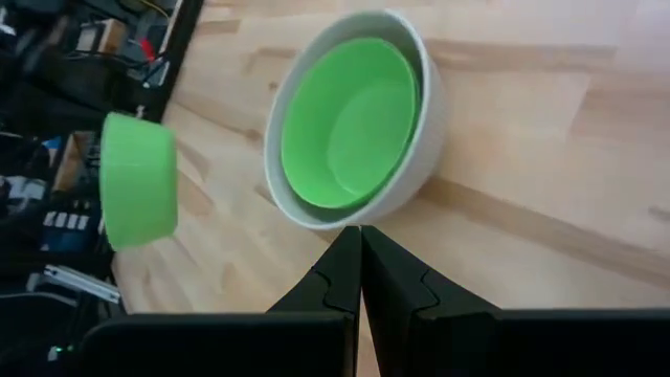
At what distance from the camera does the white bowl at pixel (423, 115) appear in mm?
170 mm
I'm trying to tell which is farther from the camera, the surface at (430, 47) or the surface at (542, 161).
The surface at (430, 47)
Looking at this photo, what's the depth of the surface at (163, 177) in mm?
268 mm
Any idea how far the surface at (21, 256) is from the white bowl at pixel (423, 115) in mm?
784 mm
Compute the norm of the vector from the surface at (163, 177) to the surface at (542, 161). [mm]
267 mm
